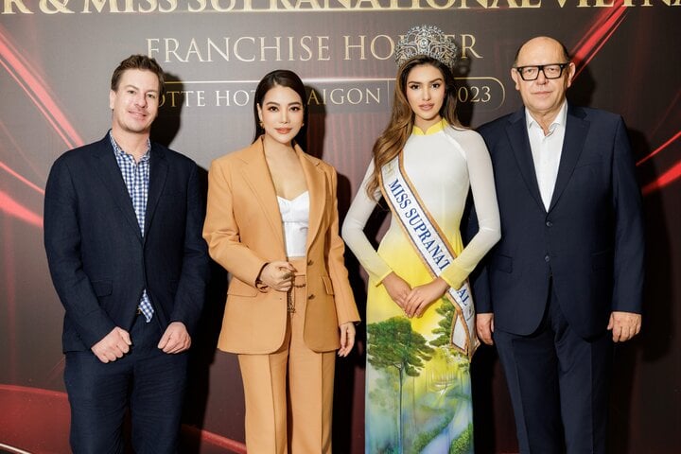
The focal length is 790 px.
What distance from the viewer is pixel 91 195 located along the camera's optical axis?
252 cm

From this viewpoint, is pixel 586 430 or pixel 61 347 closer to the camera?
pixel 586 430

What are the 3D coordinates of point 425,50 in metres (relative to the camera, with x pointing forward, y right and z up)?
(2.67, 0.29, 0.60)

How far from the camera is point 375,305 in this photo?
2.65 m

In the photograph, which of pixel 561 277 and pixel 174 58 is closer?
pixel 561 277

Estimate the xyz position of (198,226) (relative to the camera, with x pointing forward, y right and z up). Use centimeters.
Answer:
(272, -49, 0)

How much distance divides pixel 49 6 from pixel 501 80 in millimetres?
1812

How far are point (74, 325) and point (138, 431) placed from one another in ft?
1.41

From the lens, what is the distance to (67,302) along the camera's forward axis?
247cm

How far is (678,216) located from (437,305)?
4.12 feet

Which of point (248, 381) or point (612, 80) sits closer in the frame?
point (248, 381)

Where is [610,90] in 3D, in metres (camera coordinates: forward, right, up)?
(3.17, 1.09, 0.55)

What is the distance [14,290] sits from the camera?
314cm

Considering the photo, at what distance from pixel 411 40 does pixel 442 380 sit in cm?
115

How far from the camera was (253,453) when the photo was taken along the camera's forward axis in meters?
2.56

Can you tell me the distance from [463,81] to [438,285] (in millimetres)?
1005

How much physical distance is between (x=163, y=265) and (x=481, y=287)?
42.1 inches

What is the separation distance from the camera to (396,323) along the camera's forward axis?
2607mm

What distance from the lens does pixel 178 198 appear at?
2.66 meters

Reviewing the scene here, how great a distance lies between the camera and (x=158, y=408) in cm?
262

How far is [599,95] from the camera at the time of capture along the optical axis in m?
3.18
